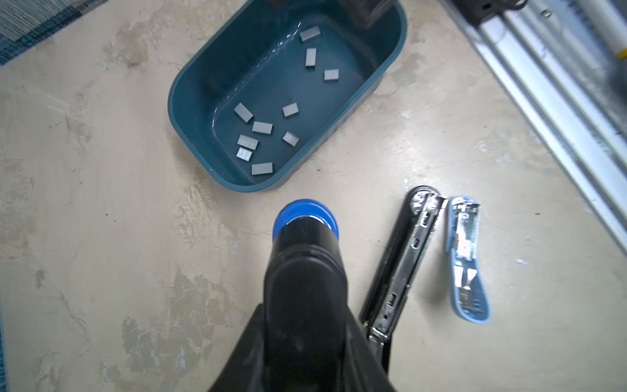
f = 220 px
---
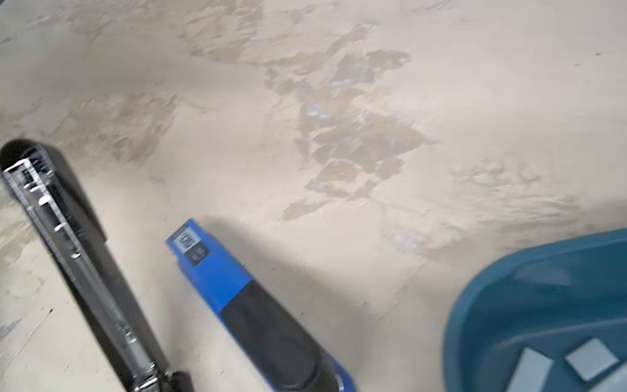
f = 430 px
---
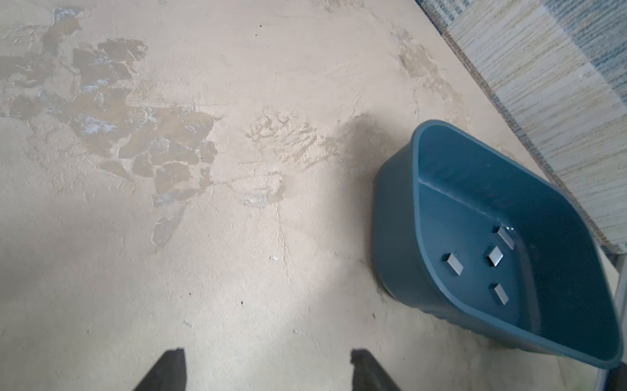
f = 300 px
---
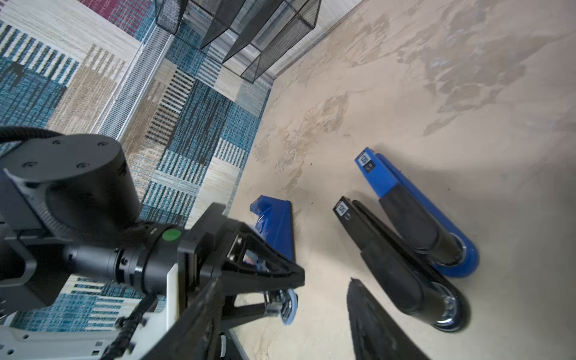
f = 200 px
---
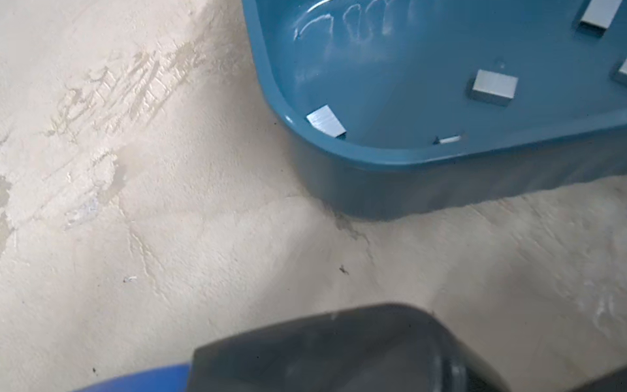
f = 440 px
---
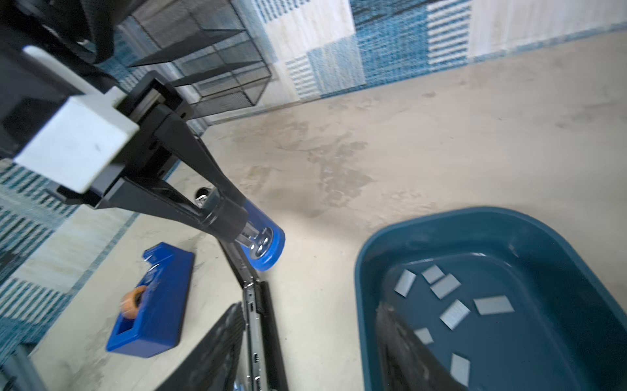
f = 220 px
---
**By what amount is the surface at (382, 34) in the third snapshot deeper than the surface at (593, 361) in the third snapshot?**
The surface at (382, 34) in the third snapshot is 6.6 in farther back.

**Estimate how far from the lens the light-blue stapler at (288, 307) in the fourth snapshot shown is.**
The camera is 6.8 in from the light-blue stapler at (288, 307) in the fourth snapshot shown.

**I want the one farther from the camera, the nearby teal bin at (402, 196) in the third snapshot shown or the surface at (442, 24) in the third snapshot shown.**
the surface at (442, 24) in the third snapshot shown

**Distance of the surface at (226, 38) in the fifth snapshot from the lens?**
I'd estimate 10.5 in.

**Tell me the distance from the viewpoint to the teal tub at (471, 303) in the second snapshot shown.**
Estimated at 7.3 in.

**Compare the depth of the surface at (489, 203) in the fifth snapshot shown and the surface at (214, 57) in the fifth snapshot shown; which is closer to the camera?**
I'd say the surface at (489, 203) in the fifth snapshot shown.

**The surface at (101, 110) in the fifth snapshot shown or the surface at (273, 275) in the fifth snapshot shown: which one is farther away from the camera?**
The surface at (101, 110) in the fifth snapshot shown sits farther back.

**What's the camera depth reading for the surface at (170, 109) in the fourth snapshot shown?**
Roughly 25.8 in.

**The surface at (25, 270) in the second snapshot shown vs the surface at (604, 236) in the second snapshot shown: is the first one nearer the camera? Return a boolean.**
False

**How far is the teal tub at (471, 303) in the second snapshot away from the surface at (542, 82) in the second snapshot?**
I get 8.2 in.

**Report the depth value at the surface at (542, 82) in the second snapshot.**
I'd say 12.8 in.

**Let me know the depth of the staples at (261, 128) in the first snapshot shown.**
11.0 in.

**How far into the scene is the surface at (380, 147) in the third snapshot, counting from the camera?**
About 13.9 in.

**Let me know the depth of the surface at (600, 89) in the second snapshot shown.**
12.3 in from the camera.

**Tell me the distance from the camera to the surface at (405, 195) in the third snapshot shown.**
Around 10.1 in.

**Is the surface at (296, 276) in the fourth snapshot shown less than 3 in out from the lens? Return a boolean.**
False

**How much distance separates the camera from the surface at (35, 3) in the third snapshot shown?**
8.1 in, roughly.

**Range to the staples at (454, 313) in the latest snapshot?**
I'd estimate 8.4 in.

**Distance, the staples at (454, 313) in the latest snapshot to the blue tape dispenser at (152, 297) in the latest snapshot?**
I'd say 15.3 in.

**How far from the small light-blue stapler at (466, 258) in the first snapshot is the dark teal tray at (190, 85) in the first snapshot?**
Close to 13.4 in.

